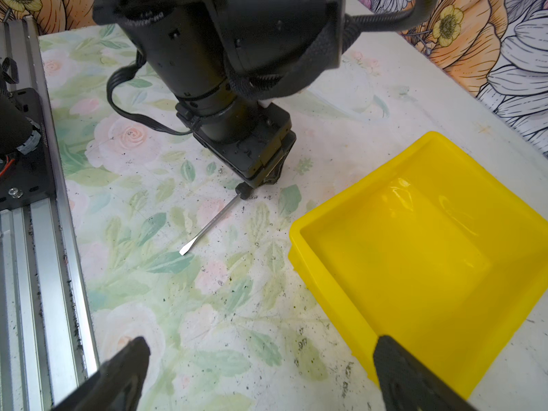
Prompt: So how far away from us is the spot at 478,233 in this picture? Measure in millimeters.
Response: Roughly 302 mm.

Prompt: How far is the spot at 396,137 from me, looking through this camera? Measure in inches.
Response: Approximately 15.8 in.

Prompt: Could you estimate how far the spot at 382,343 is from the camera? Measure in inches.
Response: Its depth is about 3.5 in.

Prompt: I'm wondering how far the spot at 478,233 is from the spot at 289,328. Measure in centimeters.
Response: Around 26.5 cm.

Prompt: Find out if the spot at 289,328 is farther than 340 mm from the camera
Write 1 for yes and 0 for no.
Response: 0

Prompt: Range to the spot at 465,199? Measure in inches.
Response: Maybe 11.7 in.

